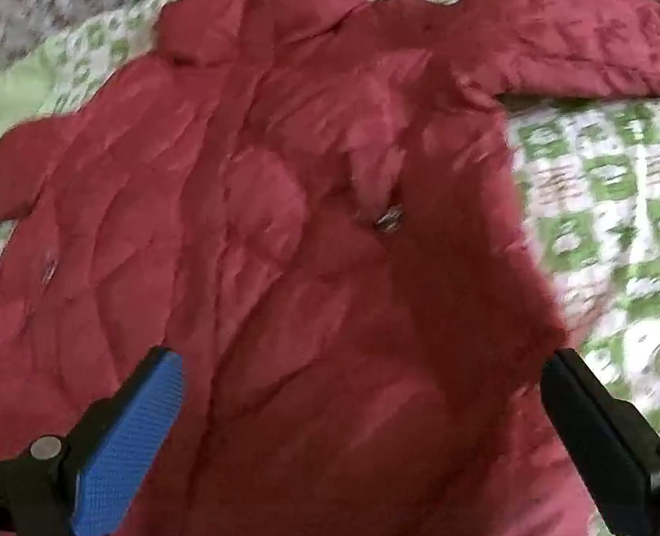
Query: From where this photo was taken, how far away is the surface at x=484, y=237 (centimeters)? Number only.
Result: 22.0
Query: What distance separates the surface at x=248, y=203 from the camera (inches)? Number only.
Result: 12.9
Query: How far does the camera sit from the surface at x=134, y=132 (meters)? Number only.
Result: 0.414
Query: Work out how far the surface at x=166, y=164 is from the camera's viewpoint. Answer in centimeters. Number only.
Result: 37.3
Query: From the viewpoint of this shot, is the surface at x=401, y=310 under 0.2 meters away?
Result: No
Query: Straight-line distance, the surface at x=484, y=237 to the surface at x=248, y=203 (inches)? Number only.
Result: 6.9
